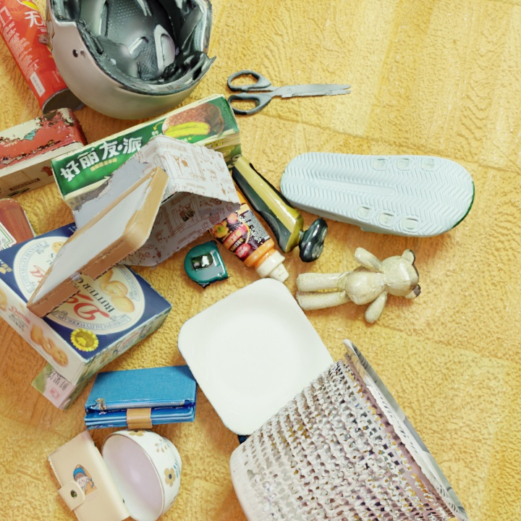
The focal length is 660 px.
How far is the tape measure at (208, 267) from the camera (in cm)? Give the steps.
Edge pixels: (196, 245), (211, 283)
Actual size across the view ≈ 5.4 cm
Apparent size = √((211 − 196)² + (283 − 245)²) = 41 px
Distance = focal length × actual size / apparent size = 660 × 5.4 / 41 = 86.9 cm
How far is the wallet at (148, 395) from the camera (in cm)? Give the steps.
Edge pixels: (85, 404), (196, 394)
Actual size across the view ≈ 13.8 cm
Apparent size = √((196 − 85)² + (404 − 394)²) = 111 px
Distance = focal length × actual size / apparent size = 660 × 13.8 / 111 = 82.1 cm
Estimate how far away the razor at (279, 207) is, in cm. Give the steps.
Edge pixels: (232, 176), (323, 247)
Actual size across the view ≈ 15.0 cm
Apparent size = √((323 − 232)² + (247 − 176)²) = 115 px
Distance = focal length × actual size / apparent size = 660 × 15.0 / 115 = 86.1 cm
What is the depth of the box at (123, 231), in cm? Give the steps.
Edge pixels: (27, 307), (227, 165)
Actual size across the view ≈ 28.3 cm
Apparent size = √((227 − 27)² + (307 − 165)²) = 245 px
Distance = focal length × actual size / apparent size = 660 × 28.3 / 245 = 76.2 cm
